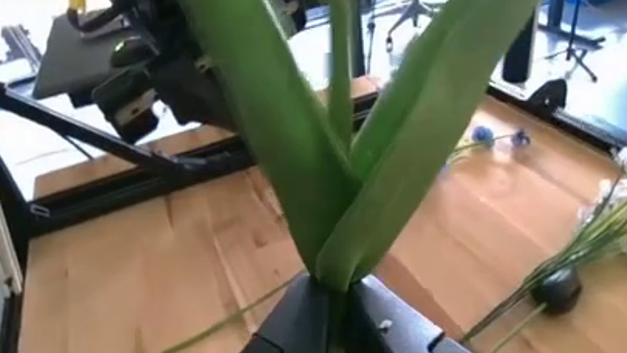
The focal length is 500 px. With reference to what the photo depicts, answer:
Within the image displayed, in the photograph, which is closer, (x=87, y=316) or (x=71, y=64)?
(x=87, y=316)

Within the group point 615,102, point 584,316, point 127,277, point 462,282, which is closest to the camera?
point 584,316

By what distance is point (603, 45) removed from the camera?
10.437 feet

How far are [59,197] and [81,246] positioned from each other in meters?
0.116

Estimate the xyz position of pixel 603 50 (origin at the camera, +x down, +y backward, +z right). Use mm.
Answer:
(-749, -3120, 1727)

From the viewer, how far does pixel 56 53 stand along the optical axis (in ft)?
3.783

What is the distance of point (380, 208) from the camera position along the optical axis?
0.324 ft

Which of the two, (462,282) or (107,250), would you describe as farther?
(107,250)

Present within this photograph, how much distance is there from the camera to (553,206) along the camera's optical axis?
58.6 centimetres

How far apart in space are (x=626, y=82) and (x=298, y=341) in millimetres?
3191

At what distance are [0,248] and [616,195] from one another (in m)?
0.681

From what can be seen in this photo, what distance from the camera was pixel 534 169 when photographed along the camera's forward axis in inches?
25.61

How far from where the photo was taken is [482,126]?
0.760 m

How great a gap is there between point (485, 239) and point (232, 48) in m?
0.509

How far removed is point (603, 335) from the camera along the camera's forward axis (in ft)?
1.420

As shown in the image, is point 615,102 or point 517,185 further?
point 615,102

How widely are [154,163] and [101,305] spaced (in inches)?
8.66

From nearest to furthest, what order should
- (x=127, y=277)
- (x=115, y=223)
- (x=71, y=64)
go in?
(x=127, y=277), (x=115, y=223), (x=71, y=64)

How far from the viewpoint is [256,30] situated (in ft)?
0.307

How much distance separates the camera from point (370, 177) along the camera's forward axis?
100mm

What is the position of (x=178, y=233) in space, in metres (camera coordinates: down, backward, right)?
(0.072, -0.632, -0.172)

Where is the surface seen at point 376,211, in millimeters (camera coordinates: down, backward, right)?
(7, -99, 12)

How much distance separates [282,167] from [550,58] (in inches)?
135.32
